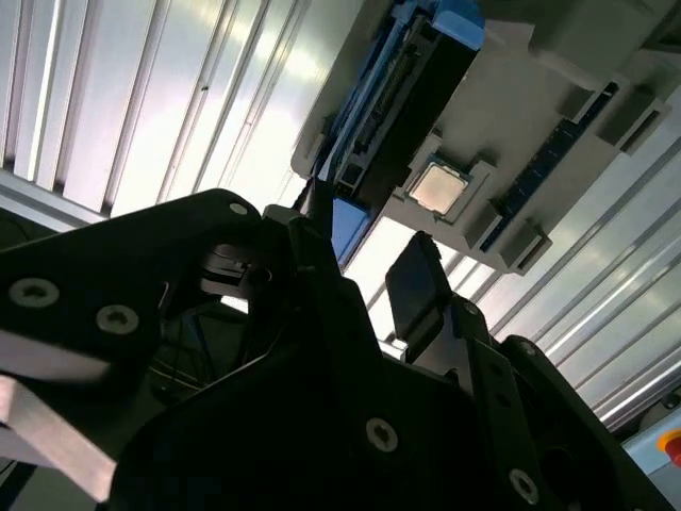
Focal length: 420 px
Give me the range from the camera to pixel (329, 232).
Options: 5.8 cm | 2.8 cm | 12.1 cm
12.1 cm
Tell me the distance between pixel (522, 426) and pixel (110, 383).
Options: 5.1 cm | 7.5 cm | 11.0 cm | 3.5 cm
7.5 cm
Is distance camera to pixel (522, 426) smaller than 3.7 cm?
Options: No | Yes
No
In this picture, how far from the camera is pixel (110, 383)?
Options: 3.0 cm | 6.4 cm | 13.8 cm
6.4 cm
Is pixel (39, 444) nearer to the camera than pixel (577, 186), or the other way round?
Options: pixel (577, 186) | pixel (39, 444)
pixel (39, 444)
